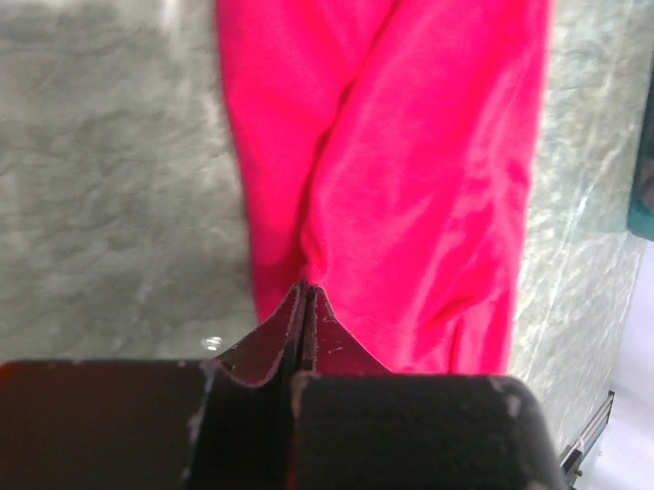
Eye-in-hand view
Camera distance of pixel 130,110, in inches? 4.8 inches
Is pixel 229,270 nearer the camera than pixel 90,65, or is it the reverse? Pixel 90,65
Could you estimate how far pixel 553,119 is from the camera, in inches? 12.5 inches
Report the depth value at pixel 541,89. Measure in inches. 9.7 inches
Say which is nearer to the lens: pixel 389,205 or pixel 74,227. Pixel 74,227
